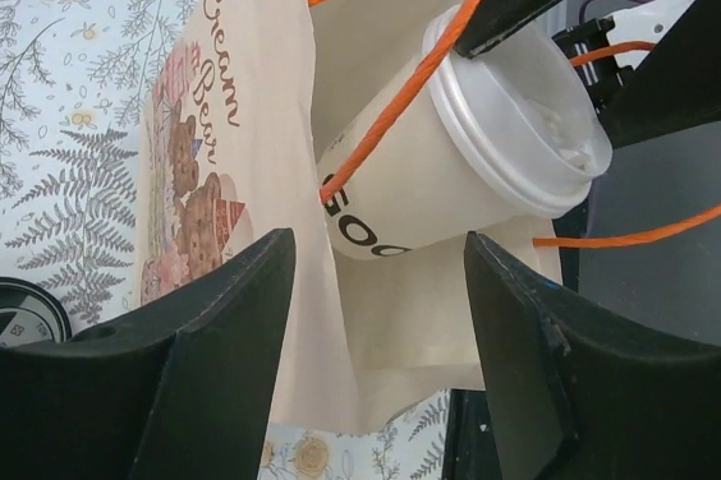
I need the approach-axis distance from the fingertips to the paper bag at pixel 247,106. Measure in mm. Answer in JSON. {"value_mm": 65}
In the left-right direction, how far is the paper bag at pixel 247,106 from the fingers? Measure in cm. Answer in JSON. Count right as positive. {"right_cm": -5.2}
